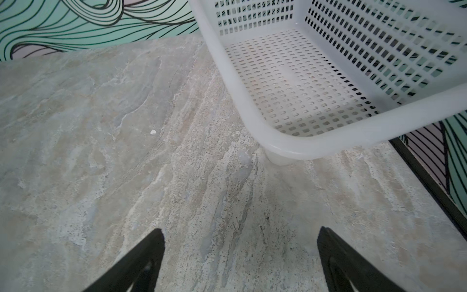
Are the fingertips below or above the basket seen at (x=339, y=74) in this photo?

below

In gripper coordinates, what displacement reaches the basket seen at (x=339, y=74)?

0.174 metres right, 0.060 metres up, 0.236 metres forward

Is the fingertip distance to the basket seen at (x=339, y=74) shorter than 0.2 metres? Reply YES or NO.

NO

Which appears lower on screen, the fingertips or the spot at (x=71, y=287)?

the spot at (x=71, y=287)

